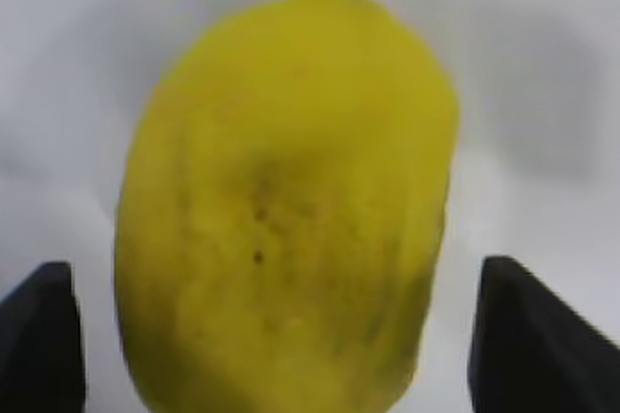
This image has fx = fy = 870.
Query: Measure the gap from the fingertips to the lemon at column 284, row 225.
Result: 2.6 cm
